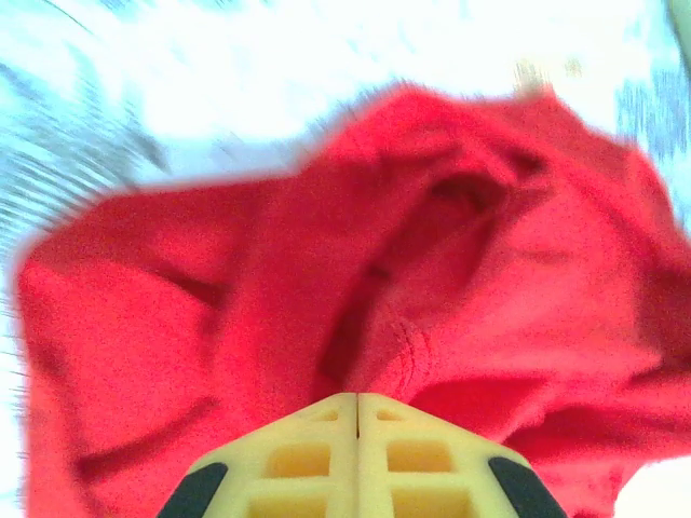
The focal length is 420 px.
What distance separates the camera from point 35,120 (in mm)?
198

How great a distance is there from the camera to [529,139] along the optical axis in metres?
0.246

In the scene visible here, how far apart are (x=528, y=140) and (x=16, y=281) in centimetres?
27.3

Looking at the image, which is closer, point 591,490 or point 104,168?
point 104,168

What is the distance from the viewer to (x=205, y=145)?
0.222m

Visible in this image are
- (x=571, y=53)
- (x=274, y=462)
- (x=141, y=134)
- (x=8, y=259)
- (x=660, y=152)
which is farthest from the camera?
(x=660, y=152)

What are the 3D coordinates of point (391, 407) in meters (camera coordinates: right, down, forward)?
(0.008, 0.029, 0.082)

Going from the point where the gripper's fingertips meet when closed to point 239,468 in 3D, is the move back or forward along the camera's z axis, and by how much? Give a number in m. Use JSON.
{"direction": "back", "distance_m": 0.031}

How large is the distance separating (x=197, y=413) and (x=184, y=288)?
6.0 centimetres

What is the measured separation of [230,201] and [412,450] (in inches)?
7.01

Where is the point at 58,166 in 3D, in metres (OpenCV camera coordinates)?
(-0.139, -0.045, 0.199)

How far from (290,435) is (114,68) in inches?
8.57

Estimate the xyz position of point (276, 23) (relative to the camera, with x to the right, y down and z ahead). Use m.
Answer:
(-0.042, -0.137, 0.241)

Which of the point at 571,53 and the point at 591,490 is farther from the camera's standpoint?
the point at 571,53

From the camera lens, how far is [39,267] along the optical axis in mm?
189

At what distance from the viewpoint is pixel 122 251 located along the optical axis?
0.198 m

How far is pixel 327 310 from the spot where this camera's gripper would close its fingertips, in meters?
0.113

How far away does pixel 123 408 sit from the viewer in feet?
0.629

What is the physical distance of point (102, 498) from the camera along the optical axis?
0.185 m

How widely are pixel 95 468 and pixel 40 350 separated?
0.192 feet

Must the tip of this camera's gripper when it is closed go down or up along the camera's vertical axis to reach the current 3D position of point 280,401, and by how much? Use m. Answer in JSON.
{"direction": "down", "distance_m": 0.031}

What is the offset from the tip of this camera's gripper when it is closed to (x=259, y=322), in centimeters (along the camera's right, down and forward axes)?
(-4.5, -0.4, 11.0)

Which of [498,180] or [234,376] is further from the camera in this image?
[498,180]

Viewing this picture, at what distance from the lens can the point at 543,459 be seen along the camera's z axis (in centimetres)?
21.3

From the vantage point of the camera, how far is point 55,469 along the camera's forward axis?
0.599ft

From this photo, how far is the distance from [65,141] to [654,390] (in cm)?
32.8

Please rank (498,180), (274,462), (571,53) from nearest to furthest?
(274,462) < (498,180) < (571,53)
